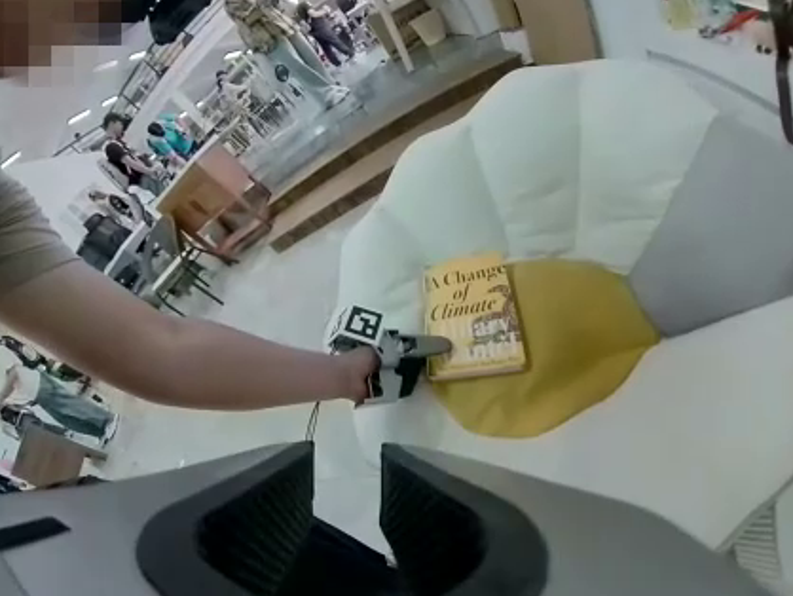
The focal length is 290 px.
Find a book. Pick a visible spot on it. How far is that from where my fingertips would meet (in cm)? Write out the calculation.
Where the fingertips would meet: pixel (338, 443), depth ~ 10.7 cm
Book: pixel (475, 317), depth ~ 48.6 cm
Ahead = object depth - fingertip depth = 48.6 - 10.7 = 37.9 cm
Right of the fingertips ~ 21.7 cm
Down from the fingertips ~ -3.7 cm
Distance = sqrt(ahead**2 + right**2 + down**2) = sqrt(37.9**2 + 21.7**2 + (-3.7)**2) = 43.8 cm
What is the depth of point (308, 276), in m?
1.45
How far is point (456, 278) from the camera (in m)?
0.55
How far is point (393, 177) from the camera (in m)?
0.63
